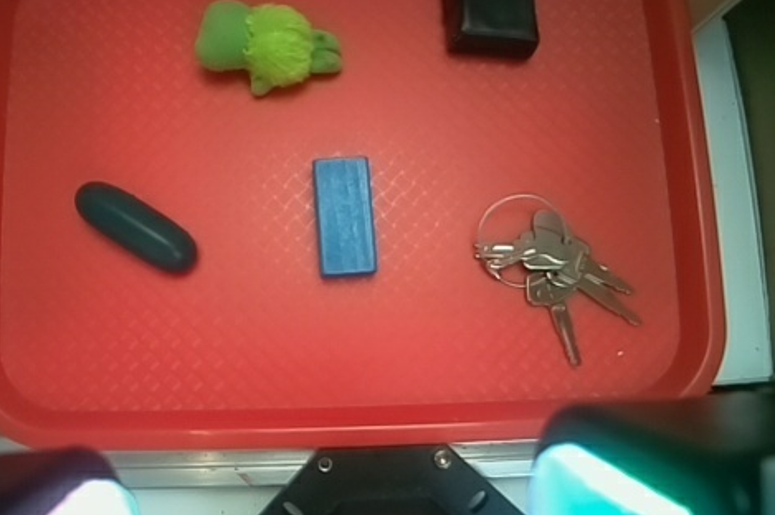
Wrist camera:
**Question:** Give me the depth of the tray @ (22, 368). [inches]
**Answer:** 11.4 in

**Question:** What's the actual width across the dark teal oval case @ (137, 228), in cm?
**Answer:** 2.5 cm

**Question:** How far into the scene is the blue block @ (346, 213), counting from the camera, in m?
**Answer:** 0.287 m

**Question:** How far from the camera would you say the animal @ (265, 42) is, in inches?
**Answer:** 11.0 in

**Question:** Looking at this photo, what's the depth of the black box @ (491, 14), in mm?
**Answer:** 287 mm

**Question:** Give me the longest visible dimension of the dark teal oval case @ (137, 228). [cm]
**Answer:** 7.3 cm

